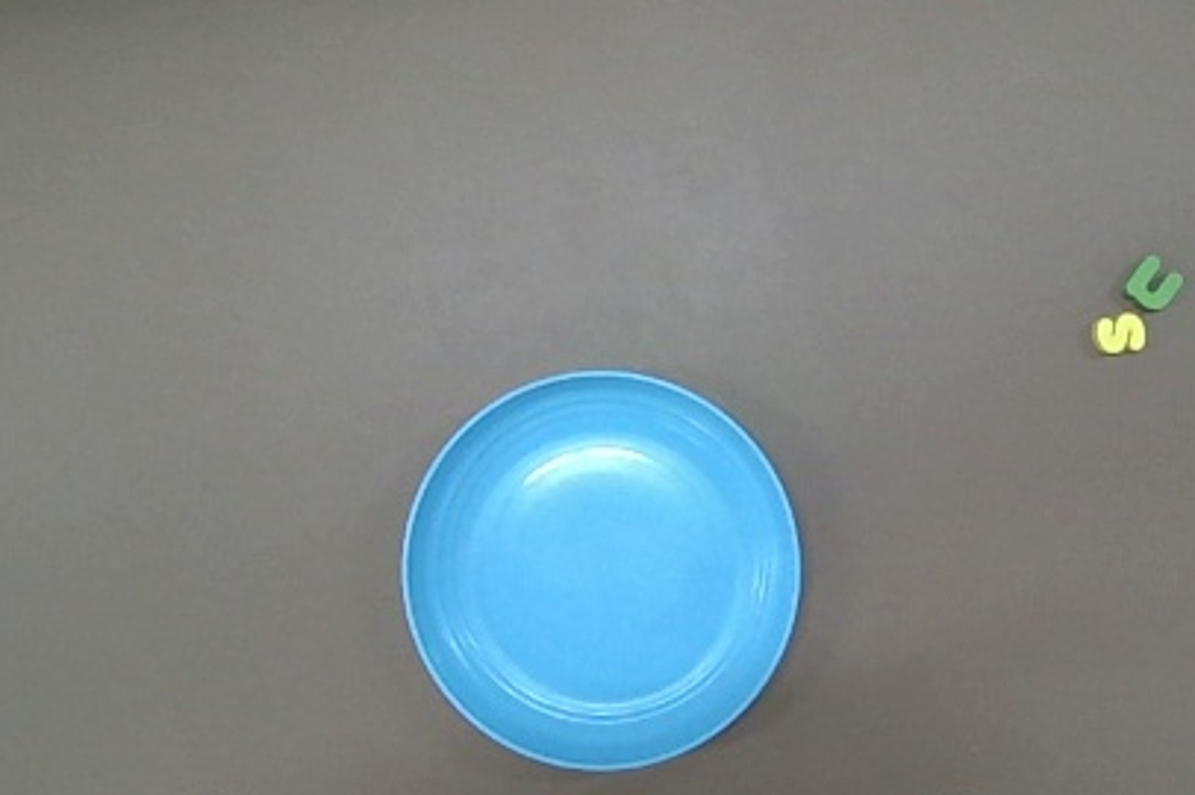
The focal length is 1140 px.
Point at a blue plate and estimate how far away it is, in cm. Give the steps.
Location: (604, 569)
Endpoints: (601, 372), (601, 769)
Apparent size = 769 - 372 = 397 px
Real size ~ 19.8 cm
Distance = focal length * real size / apparent size = 1140 * 19.8 / 397 = 56.9 cm
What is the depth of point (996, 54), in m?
0.597
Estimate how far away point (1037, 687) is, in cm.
58.5
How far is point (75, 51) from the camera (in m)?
0.601
